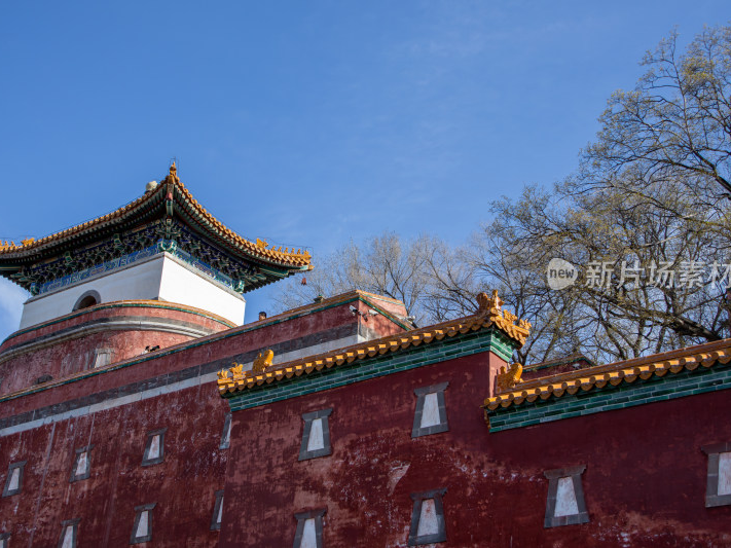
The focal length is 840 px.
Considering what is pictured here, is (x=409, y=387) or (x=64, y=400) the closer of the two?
(x=409, y=387)

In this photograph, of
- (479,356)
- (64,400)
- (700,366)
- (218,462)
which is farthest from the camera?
(64,400)

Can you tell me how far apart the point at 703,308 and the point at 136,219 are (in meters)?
14.7

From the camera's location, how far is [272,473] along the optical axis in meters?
12.7

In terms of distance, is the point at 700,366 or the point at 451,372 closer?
the point at 700,366

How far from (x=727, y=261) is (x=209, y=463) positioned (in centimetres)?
1122

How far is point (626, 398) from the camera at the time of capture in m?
10.1

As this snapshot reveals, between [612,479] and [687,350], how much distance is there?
70.1 inches

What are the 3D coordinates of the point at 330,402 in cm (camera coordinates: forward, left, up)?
(1274, 53, -194)

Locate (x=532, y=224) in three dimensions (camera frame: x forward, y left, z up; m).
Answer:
(20.40, -4.03, 1.19)

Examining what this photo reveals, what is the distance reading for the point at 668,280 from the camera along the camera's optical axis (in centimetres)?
1781

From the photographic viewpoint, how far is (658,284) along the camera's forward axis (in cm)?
1779

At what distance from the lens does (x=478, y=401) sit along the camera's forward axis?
1132cm

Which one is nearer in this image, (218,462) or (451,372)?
(451,372)

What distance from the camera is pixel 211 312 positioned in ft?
75.3

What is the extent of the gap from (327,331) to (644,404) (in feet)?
24.7

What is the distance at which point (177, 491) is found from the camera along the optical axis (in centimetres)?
1607

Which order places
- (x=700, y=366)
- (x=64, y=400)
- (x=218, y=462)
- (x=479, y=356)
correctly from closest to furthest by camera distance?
(x=700, y=366) → (x=479, y=356) → (x=218, y=462) → (x=64, y=400)

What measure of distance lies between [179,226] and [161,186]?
149 centimetres

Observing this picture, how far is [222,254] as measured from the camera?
24.6m

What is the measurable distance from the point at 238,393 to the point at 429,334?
366 cm

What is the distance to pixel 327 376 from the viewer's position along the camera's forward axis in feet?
42.4

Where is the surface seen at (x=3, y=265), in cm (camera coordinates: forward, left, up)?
(2590, 1114, 25)
